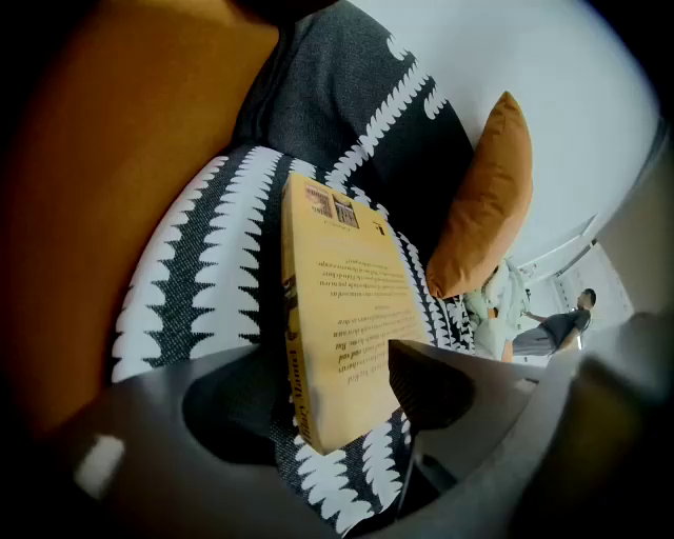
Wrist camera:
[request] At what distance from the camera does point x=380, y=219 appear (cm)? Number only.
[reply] 23.4
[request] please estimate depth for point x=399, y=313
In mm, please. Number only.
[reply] 160
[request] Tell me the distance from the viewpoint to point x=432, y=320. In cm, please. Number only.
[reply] 26.3
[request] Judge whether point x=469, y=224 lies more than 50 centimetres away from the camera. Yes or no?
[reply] No
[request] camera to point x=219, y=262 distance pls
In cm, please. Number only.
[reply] 10.8
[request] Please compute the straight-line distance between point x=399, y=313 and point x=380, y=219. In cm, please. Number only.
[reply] 14.4
